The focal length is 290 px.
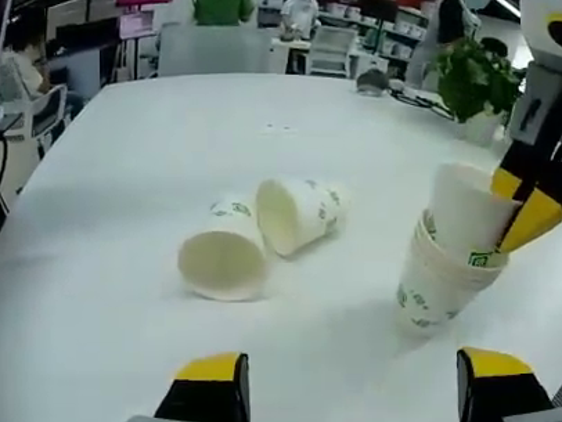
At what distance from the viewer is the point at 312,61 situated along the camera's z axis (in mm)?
2707

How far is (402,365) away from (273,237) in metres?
0.168

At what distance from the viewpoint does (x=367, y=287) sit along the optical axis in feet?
0.867

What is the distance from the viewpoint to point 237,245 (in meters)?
0.215

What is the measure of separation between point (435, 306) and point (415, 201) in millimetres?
245

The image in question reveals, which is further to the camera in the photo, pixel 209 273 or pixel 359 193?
pixel 359 193

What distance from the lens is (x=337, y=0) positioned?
423.0 centimetres

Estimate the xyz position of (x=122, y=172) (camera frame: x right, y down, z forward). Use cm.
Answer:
(-24.8, -5.9, 40.1)

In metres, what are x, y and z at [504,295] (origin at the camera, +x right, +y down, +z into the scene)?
(0.248, 0.098, 0.251)

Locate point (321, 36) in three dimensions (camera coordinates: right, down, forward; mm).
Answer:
(321, -1779, 2600)

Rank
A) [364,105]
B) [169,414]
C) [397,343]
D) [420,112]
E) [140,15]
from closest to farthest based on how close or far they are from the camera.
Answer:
[169,414], [397,343], [364,105], [420,112], [140,15]

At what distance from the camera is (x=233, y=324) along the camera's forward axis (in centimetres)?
22.6

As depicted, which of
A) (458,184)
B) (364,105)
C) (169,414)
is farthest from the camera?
(364,105)

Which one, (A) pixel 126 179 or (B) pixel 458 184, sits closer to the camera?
(B) pixel 458 184

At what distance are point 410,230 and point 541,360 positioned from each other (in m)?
0.228

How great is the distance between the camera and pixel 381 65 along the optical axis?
2917 millimetres

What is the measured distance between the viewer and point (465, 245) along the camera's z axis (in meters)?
0.156

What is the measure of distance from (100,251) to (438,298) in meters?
0.326

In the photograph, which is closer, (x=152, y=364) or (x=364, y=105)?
(x=152, y=364)

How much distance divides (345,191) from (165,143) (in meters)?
0.347

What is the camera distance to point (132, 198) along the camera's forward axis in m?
0.352

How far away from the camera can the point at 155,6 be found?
212.8 centimetres

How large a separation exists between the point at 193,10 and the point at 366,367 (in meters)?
2.491
